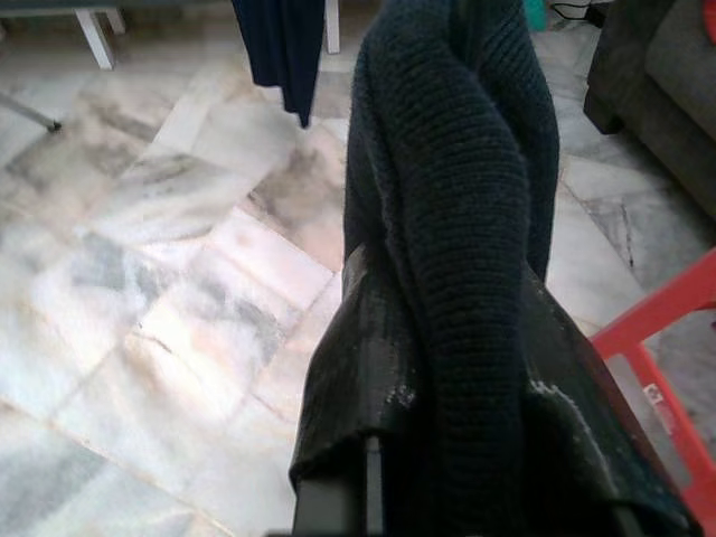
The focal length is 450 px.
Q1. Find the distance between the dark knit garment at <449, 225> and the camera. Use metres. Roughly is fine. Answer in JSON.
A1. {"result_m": 0.06}

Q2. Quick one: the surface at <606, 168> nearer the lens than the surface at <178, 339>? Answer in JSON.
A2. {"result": false}

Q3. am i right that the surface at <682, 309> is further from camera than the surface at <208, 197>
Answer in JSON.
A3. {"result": false}

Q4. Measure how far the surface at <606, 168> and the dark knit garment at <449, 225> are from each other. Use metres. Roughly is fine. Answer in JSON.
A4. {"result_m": 1.33}

